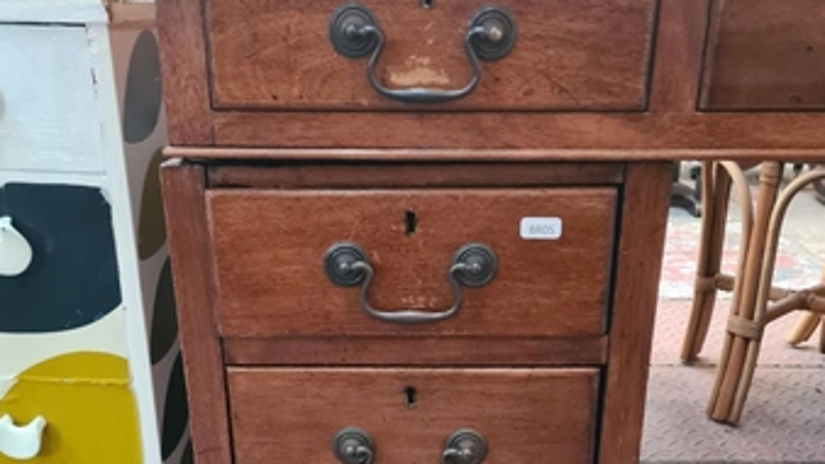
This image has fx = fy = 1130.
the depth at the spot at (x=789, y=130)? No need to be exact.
38 inches

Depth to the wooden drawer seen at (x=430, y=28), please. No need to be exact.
37 inches

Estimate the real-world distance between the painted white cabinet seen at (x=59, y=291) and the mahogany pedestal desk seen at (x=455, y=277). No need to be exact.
18 inches

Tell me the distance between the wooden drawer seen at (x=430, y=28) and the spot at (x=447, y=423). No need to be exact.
14 inches

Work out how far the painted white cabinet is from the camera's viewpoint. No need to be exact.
48 inches

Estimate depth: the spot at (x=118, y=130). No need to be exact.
45 inches

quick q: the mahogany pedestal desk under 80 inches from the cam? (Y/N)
Y

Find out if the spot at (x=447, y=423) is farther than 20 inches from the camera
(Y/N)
Y

